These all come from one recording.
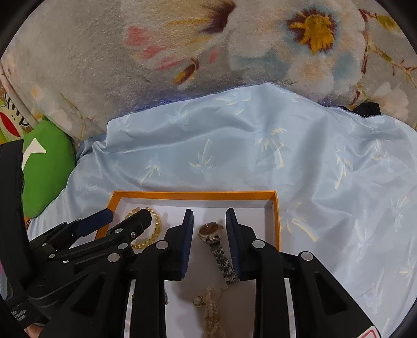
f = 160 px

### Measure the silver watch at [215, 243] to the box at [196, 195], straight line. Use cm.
5.4

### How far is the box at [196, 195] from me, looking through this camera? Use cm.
16.7

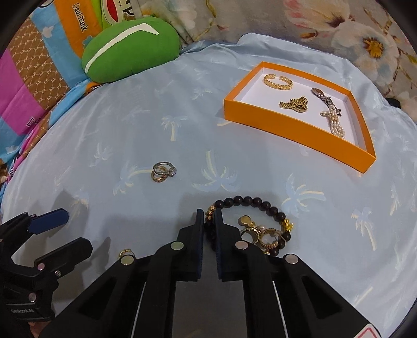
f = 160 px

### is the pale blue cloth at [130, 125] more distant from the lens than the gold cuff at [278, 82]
No

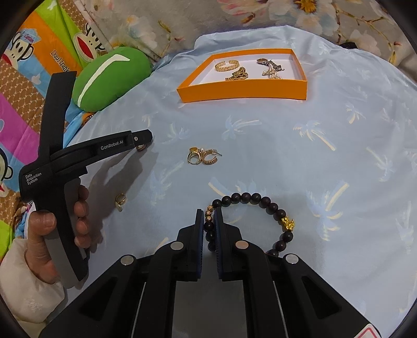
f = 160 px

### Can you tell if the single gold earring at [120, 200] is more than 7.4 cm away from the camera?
Yes

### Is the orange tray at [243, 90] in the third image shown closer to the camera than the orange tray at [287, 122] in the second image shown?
No

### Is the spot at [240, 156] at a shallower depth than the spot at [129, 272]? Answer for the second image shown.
No

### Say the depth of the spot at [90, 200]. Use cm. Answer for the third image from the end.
23.9

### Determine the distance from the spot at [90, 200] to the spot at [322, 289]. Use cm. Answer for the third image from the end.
33.6

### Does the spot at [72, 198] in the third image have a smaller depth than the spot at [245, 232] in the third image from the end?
No

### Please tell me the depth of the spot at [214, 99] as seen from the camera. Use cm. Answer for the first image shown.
20.4

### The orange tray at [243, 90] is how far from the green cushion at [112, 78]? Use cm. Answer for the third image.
52.5

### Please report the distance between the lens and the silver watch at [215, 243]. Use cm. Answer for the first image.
15.0

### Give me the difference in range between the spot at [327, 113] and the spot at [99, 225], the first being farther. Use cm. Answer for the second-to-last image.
6.4

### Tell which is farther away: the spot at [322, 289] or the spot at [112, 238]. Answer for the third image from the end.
spot at [112, 238]

